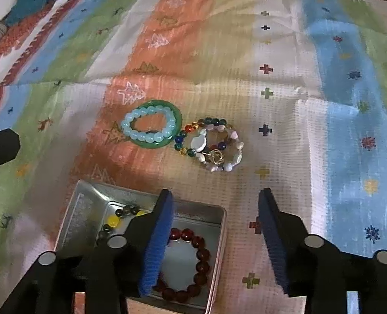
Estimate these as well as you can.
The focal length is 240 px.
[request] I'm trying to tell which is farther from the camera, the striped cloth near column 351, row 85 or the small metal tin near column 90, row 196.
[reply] striped cloth
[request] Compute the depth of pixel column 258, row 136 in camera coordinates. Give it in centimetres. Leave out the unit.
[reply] 28.4
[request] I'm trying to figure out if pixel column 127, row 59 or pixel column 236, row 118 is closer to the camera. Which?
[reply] pixel column 236, row 118
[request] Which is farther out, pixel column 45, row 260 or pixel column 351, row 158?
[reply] pixel column 351, row 158
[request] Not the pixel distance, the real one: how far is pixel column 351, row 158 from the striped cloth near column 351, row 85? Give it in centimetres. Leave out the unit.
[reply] 12.0
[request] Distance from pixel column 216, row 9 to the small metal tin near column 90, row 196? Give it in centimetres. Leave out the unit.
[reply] 41.5
